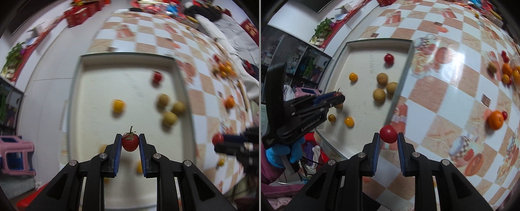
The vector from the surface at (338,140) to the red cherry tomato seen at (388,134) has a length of 19.5 cm.
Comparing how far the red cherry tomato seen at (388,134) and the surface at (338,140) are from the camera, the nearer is the red cherry tomato seen at (388,134).
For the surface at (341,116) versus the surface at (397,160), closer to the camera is the surface at (397,160).
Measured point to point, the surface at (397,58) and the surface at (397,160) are 22.3 cm apart.
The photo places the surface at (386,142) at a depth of 12.0 cm.
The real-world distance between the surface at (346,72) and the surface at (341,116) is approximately 12.9 cm.
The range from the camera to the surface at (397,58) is 20.8 cm.
